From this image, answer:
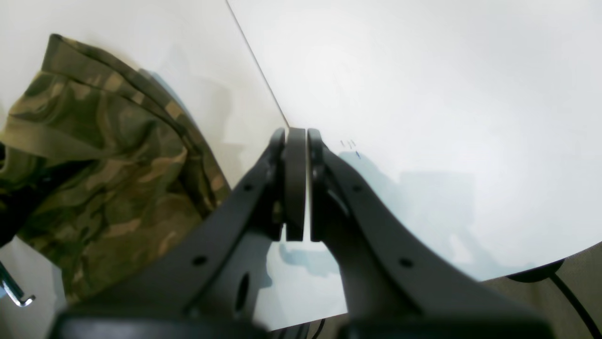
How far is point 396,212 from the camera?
0.18 m

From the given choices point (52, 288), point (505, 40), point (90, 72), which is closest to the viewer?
point (505, 40)

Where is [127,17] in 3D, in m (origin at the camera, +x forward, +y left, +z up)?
(0.208, 0.142, 0.124)

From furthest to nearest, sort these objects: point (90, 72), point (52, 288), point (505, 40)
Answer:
point (52, 288) → point (90, 72) → point (505, 40)

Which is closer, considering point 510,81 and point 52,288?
point 510,81

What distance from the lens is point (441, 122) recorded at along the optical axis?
0.536 ft

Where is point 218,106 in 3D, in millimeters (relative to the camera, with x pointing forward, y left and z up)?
(202, 65, 49)

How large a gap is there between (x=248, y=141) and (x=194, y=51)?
8.1cm

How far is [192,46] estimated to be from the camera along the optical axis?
0.20 meters

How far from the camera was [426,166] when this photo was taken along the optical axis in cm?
17.1

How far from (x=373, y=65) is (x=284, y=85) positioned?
0.203ft

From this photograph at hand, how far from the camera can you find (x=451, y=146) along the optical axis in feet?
0.54

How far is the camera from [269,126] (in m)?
0.19

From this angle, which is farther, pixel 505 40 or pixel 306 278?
pixel 306 278

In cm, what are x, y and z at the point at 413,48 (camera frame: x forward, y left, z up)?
(16.0, -6.9, 7.5)

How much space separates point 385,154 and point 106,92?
0.725 ft

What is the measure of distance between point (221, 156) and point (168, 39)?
3.95 inches

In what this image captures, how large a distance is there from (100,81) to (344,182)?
0.22 m

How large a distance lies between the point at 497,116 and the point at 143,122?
24.6cm

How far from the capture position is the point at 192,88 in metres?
0.20

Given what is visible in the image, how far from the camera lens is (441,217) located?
17.4 centimetres

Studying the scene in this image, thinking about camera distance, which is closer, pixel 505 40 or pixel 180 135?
pixel 505 40

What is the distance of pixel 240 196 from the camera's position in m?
0.08
